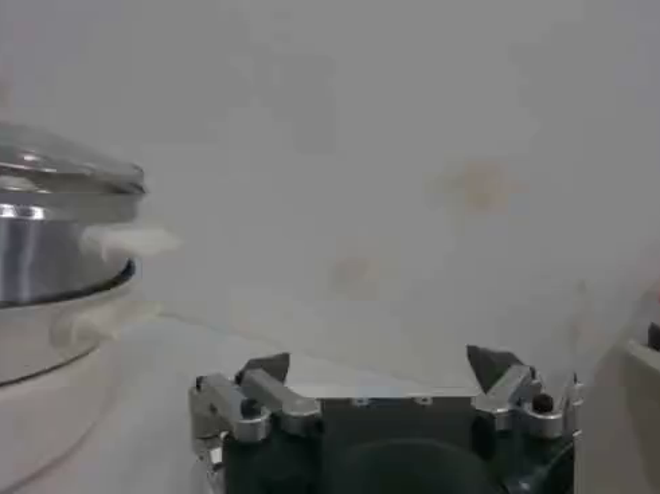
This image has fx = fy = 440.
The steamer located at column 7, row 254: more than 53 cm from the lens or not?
No.

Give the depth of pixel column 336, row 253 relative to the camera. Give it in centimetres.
That's 68.0 cm.

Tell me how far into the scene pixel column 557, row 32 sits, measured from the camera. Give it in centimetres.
Around 60.4 cm.

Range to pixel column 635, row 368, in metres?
Maybe 0.669 m.

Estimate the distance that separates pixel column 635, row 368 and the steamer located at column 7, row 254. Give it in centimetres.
Just about 81.6 cm.

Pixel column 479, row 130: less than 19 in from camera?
No.

